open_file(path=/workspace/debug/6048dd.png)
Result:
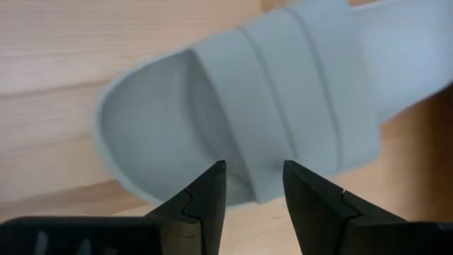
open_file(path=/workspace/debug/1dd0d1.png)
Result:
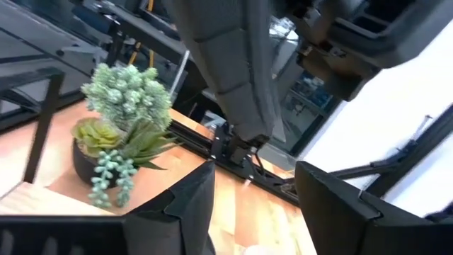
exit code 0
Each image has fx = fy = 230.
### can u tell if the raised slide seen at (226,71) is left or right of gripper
left

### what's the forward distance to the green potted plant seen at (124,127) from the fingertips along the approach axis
about 24.2 centimetres

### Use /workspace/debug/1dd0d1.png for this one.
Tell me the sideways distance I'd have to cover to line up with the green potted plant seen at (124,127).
17.4 centimetres to the left

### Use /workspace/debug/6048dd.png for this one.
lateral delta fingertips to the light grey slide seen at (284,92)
1.6 centimetres to the right

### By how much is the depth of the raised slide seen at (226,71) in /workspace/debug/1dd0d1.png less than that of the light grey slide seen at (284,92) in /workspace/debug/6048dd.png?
2.3 centimetres

